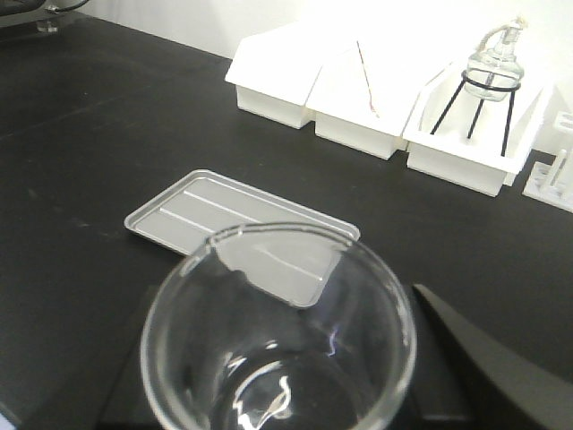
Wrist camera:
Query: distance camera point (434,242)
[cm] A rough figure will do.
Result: Approx. 53 centimetres.
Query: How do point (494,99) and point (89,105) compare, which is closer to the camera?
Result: Point (494,99).
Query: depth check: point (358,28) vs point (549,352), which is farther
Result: Point (358,28).
